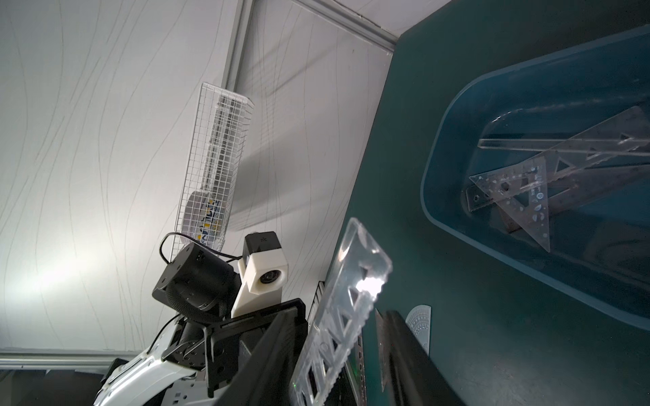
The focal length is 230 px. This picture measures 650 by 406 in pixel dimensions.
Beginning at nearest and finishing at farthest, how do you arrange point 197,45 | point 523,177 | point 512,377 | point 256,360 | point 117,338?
point 256,360, point 512,377, point 523,177, point 197,45, point 117,338

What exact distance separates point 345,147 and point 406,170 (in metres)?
0.258

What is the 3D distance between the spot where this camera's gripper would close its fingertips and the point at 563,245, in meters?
0.239

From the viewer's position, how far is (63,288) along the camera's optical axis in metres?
0.587

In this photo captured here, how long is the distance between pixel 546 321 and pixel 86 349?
3.335 feet

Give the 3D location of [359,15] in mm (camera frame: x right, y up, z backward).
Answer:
(78, 442, -585)

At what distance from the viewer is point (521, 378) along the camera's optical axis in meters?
0.213

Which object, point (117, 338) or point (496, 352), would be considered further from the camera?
point (117, 338)

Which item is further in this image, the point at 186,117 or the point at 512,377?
the point at 186,117

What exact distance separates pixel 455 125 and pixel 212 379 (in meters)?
0.369

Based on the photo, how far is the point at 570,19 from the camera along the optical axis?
0.809ft

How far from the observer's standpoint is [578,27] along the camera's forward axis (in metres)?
0.237

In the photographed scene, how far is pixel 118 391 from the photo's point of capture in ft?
1.029

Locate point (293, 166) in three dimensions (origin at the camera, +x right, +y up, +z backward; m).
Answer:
(-0.101, 0.087, -0.650)

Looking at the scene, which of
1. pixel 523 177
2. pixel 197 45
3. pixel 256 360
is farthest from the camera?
pixel 197 45

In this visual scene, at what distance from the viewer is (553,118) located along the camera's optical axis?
0.236 metres

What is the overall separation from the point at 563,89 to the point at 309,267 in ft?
2.183

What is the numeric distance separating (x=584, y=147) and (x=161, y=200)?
2.510 ft

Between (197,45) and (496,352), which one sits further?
(197,45)

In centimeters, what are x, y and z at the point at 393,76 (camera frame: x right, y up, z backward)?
(17.0, 30.2, -60.1)

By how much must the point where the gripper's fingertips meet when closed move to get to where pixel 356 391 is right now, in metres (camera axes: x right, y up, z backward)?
(0.046, -0.284, -0.330)

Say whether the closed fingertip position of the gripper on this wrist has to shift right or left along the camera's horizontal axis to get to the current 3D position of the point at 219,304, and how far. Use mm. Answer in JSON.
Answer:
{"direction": "left", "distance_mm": 128}

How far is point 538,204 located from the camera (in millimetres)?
232

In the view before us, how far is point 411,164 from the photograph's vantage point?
0.442 metres

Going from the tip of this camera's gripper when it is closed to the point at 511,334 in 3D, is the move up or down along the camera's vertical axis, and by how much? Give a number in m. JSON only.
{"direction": "down", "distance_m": 0.076}

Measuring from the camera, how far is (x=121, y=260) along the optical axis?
59.7 centimetres

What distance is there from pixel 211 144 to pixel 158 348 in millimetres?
391
